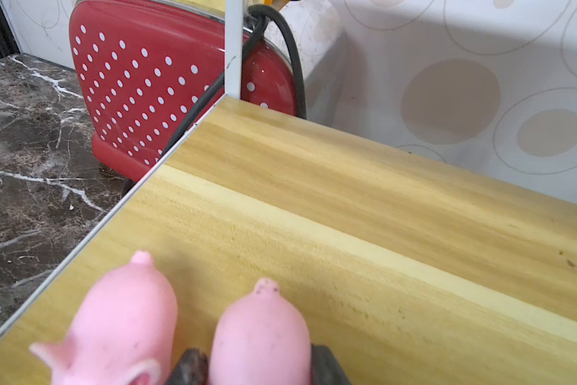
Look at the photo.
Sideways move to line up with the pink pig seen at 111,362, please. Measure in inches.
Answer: left 1.5
